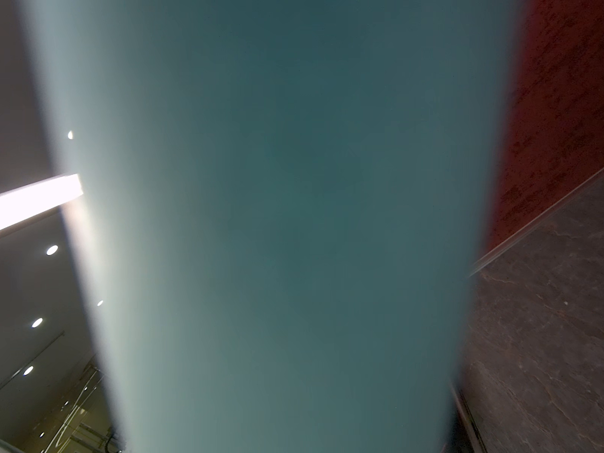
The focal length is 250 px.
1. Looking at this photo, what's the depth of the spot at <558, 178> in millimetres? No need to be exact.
about 591 mm
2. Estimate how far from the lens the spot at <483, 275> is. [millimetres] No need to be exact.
about 607 mm
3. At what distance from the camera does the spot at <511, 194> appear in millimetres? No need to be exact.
about 616 mm
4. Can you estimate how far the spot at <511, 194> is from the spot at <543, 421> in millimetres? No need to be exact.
about 419 mm
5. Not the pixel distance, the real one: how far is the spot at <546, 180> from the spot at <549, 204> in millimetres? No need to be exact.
about 58 mm
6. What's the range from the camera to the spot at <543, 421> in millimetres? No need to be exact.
about 391 mm
